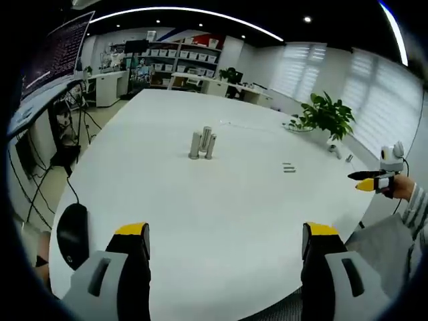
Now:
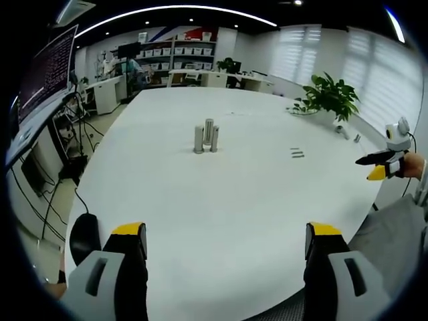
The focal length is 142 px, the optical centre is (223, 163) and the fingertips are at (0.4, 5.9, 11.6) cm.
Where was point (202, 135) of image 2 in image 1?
[199, 142]
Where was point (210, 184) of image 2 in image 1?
[203, 189]
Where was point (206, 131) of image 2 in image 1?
[203, 138]
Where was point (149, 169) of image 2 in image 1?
[145, 168]
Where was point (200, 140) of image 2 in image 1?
[197, 146]
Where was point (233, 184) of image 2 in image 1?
[225, 192]
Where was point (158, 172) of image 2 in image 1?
[154, 173]
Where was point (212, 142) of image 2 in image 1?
[208, 150]
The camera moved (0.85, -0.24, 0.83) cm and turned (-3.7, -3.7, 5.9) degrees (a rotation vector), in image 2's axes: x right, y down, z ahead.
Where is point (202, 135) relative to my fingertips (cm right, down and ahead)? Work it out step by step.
Same point in image 1: (199, 142)
Lens distortion: small
Corrected for the turn = (199, 142) rotated by (3.7, 3.7, -5.9) degrees = (206, 135)
Shift in x = 206 − 202 = 4 px, too small to triangulate
Depth ≈ 30.5 cm
Right of the camera = (x − centre x) × depth ÷ focal length = (202 − 223) × 30.5 ÷ 142 = -4.5 cm
Down from the camera = (y − centre y) × depth ÷ focal length = (135 − 163) × 30.5 ÷ 142 = -6.0 cm
Offset = (right, down, depth) − fingertips = (-4.5, -6.0, 30.5) − (0.4, 5.9, 11.6) = (-4.9, -11.9, 18.9) cm
Between the fingers? no
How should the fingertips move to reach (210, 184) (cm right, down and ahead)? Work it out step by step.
Same point in image 1: (203, 189)
Lens distortion: small
Corrected for the turn = (203, 189) rotated by (3.7, 3.7, -5.9) degrees = (215, 181)
Shift in x = 215 − 210 = 5 px, too small to triangulate
Depth ≈ 26.0 cm
Right of the camera = (x − centre x) × depth ÷ focal length = (210 − 223) × 26.0 ÷ 142 = -2.4 cm
Down from the camera = (y − centre y) × depth ÷ focal length = (184 − 163) × 26.0 ÷ 142 = 3.8 cm
Offset = (right, down, depth) − fingertips = (-2.4, 3.8, 26.0) − (0.4, 5.9, 11.6) = (-2.8, -2.1, 14.4) cm
Between the fingers? no
